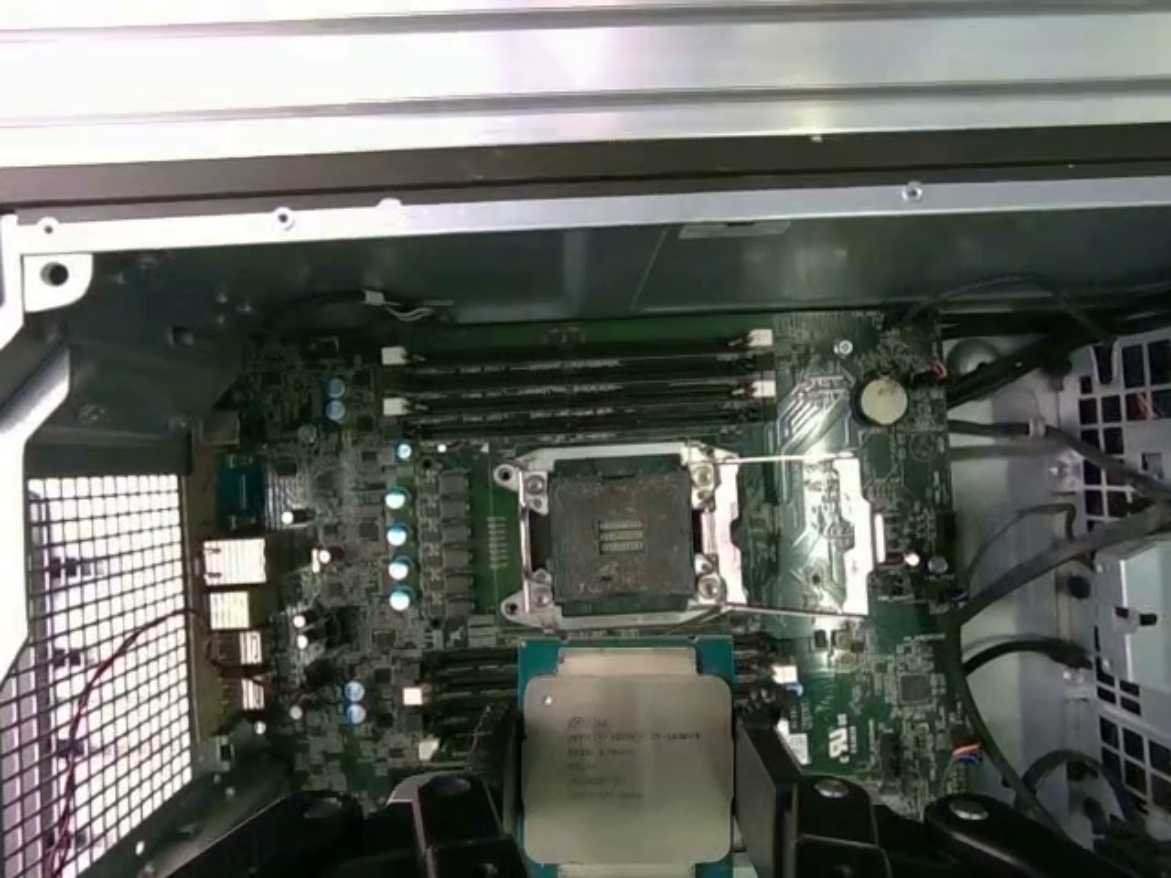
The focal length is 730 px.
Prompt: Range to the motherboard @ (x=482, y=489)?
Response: About 0.305 m

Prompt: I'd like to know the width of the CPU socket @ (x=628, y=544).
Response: About 0.087 m

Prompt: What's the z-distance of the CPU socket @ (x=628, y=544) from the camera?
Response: About 0.304 m

